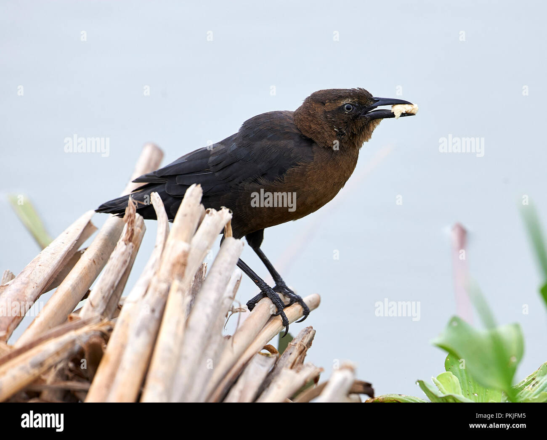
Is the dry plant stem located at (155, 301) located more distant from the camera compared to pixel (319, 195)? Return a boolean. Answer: false
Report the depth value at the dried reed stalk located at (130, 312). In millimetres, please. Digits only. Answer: 746
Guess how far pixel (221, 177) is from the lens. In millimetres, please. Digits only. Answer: 1077
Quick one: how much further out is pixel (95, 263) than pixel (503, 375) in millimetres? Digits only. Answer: 202
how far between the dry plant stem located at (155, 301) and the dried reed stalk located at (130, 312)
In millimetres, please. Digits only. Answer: 26
